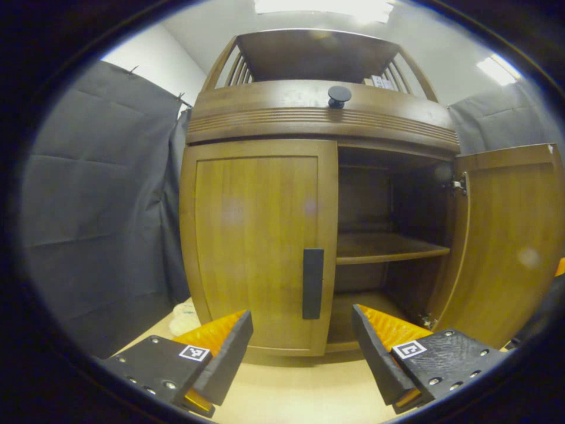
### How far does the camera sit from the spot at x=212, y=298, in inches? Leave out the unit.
11.3

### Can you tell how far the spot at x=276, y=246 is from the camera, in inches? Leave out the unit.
11.0

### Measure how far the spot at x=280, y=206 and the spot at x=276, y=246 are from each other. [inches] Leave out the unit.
2.7

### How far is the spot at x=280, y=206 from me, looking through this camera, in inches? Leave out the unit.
10.8

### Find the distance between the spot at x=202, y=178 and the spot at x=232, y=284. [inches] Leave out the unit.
7.8

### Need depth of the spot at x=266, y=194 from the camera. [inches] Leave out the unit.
10.7

